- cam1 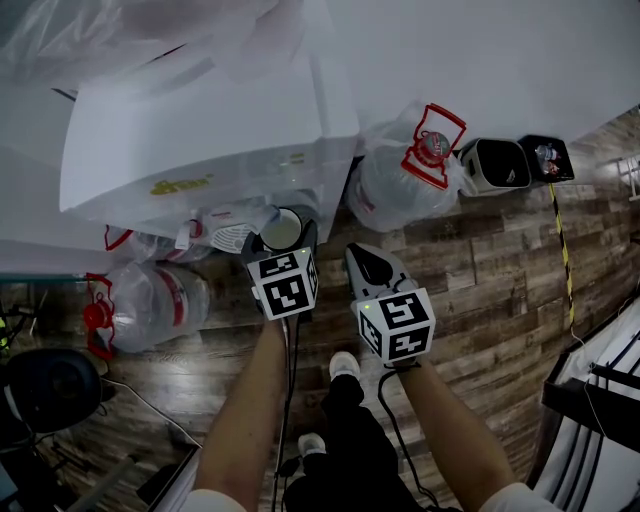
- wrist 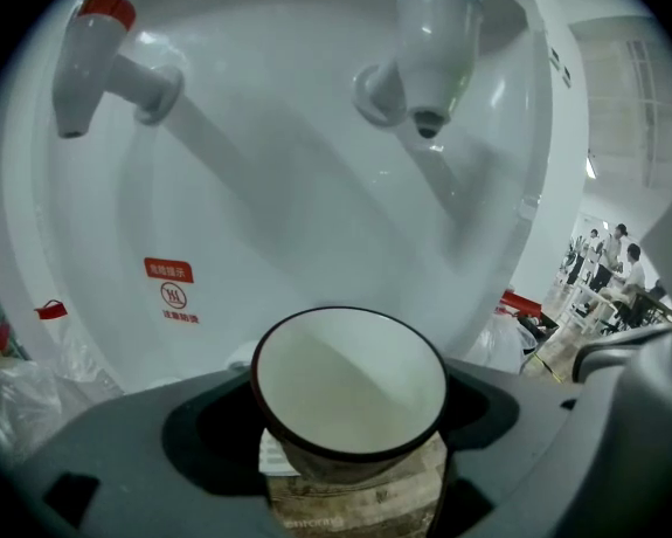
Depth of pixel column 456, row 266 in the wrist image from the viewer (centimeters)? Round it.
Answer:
Its depth is about 8 cm.
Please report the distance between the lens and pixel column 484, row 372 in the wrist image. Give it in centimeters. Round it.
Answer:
Roughly 7 cm.
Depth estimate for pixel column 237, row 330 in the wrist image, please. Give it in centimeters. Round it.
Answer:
Roughly 9 cm.
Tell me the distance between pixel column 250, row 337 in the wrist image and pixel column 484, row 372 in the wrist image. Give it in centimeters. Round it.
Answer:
Around 13 cm, point to point.
